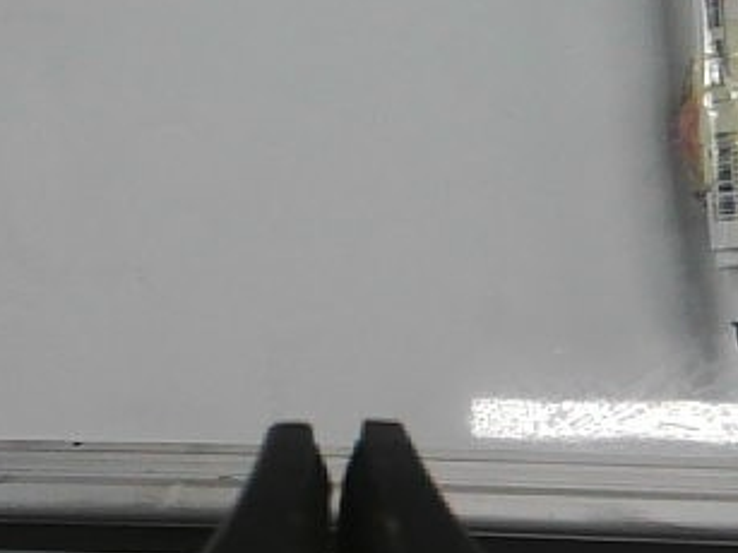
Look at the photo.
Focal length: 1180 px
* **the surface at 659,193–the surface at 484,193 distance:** 0.05 m
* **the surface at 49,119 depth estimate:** 0.34 m
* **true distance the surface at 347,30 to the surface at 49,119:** 0.09 m
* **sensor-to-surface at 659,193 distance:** 0.34 m
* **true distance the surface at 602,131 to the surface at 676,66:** 0.03 m
